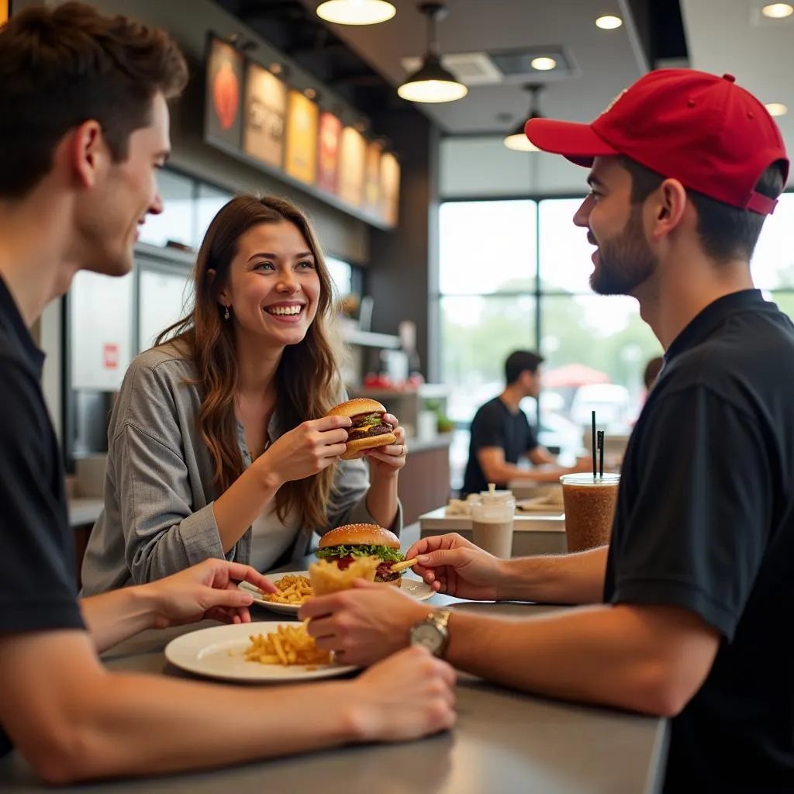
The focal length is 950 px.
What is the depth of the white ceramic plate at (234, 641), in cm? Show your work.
Endpoints: (174, 666), (353, 666)
Real size ≈ 25.3 cm
Apparent size = 353 - 174 = 179 px
Depth = focal length · real size / apparent size = 950 · 25.3 / 179 = 134.3 cm
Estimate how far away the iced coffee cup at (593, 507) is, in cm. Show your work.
Endpoints: (588, 472), (588, 549)
Real size ≈ 17.6 cm
Apparent size = 549 - 472 = 77 px
Depth = focal length · real size / apparent size = 950 · 17.6 / 77 = 217.1 cm
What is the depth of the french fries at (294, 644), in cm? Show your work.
Endpoints: (244, 655), (332, 655)
Real size ≈ 12.2 cm
Apparent size = 332 - 244 = 88 px
Depth = focal length · real size / apparent size = 950 · 12.2 / 88 = 131.7 cm
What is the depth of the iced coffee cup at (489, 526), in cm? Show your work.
Endpoints: (492, 485), (487, 552)
Real size ≈ 16.2 cm
Apparent size = √((492 - 487)² + (552 - 485)²) = 67 px
Depth = focal length · real size / apparent size = 950 · 16.2 / 67 = 229.7 cm
